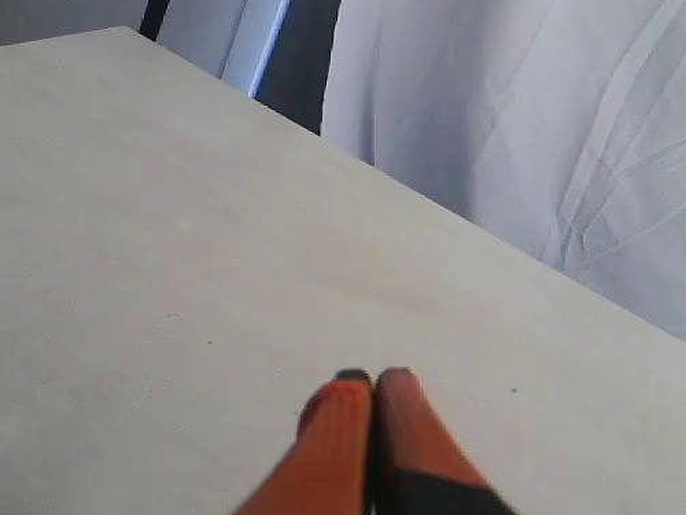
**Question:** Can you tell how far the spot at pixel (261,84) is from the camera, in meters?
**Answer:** 1.044 meters

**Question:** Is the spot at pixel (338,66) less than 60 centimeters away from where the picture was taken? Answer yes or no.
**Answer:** no

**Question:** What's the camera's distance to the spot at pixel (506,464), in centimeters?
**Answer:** 39.1 centimeters

